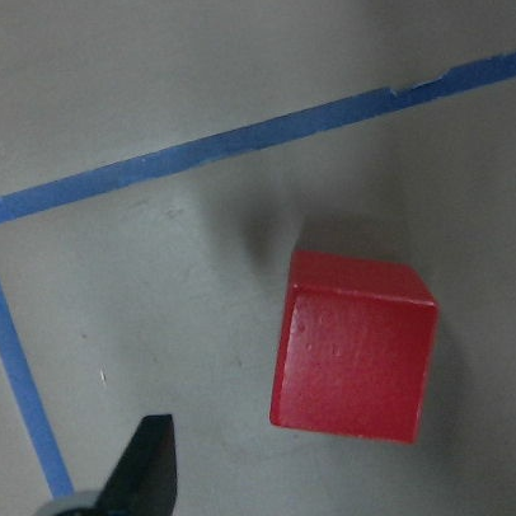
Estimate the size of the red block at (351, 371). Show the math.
Real size ≈ 6.1 cm
Opposite edges: (343, 434), (368, 261)
Size in the image = sqrt((368 - 343)^2 + (434 - 261)^2) = 175 px
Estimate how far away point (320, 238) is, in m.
0.230
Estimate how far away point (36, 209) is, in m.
0.228
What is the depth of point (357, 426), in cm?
19.1
